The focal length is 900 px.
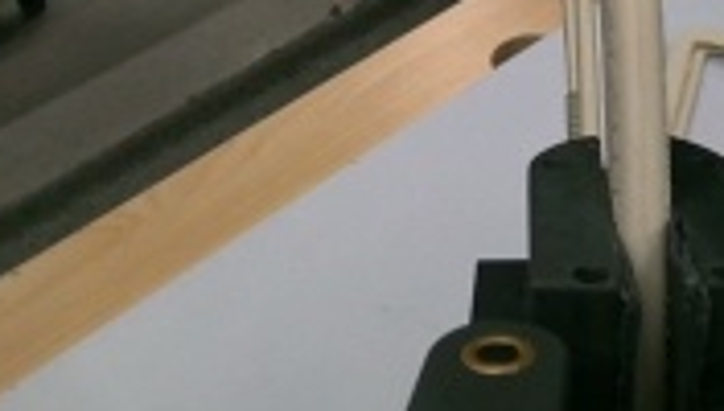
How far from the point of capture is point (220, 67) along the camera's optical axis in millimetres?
1641

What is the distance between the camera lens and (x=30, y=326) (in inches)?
20.04

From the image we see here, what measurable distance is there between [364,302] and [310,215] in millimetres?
69

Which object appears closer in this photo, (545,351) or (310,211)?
(545,351)

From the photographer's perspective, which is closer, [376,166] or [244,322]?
[244,322]

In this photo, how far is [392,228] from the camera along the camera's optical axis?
0.471 m

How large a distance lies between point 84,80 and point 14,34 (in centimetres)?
25.8

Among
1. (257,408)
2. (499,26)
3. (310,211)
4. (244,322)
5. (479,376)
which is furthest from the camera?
(499,26)

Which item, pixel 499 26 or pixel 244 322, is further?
pixel 499 26

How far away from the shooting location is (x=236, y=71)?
1624 mm

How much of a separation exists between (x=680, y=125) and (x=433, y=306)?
0.171m

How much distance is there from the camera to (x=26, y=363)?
491 mm

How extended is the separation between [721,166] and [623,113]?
0.80 inches

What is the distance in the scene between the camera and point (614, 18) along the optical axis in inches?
3.25

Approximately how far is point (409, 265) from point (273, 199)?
11.5cm

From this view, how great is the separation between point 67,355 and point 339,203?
0.149 m

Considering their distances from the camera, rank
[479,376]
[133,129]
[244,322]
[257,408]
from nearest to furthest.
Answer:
1. [479,376]
2. [257,408]
3. [244,322]
4. [133,129]

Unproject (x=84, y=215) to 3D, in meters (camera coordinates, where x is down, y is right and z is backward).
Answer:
(0.013, -0.423, -1.503)

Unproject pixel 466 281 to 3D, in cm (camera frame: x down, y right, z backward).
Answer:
(3.7, 5.2, -43.5)

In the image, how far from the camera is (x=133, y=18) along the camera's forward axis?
5.948 feet

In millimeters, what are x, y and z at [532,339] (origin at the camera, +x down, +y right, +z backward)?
(11, 14, -72)

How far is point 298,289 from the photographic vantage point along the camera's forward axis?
18.00 inches

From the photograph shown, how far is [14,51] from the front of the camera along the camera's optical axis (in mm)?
1814
